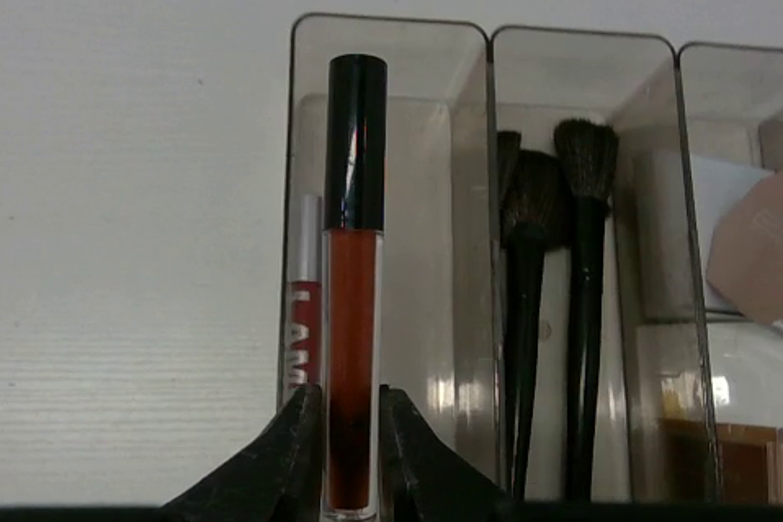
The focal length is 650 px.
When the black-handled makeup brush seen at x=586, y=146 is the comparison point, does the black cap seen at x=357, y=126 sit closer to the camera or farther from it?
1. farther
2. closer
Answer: 2.
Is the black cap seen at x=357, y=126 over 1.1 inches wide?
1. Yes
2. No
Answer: 2.
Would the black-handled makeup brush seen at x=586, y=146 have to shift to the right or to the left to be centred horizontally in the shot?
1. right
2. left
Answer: 2.
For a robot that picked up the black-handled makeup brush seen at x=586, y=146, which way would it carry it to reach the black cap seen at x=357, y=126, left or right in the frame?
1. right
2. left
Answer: 2.
